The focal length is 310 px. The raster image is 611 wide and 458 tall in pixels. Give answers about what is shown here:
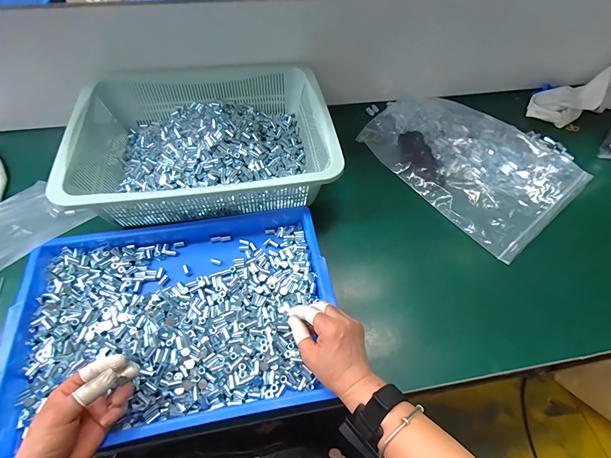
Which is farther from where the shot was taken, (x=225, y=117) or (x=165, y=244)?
(x=225, y=117)

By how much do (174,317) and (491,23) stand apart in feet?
2.931

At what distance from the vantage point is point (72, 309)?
1.441 ft

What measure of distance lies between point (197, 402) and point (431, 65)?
2.734 feet

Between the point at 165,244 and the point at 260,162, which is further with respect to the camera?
the point at 260,162

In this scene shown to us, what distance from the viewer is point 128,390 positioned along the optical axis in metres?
0.341

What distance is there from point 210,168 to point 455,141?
513 mm

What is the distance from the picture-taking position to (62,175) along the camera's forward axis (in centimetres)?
43.8

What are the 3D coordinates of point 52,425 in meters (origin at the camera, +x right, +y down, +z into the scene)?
(-0.239, 0.186, 0.290)

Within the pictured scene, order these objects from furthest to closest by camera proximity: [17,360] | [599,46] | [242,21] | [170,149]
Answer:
1. [599,46]
2. [242,21]
3. [170,149]
4. [17,360]

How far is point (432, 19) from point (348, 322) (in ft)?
2.262

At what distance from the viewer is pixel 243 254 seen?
0.513 meters

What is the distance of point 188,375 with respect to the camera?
0.393 metres

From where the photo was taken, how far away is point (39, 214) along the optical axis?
51.5cm

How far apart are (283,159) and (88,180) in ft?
1.085

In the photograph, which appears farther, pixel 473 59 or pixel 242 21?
pixel 473 59

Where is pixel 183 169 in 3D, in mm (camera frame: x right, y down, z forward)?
(-208, -102, 526)

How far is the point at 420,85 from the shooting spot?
766 mm

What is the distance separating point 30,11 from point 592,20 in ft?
3.672

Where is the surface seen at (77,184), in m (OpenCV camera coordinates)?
(-0.345, -0.068, 0.466)

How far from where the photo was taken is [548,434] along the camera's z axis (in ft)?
3.630

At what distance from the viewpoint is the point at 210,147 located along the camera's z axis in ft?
1.728

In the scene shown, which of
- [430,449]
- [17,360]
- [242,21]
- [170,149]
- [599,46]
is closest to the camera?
[430,449]
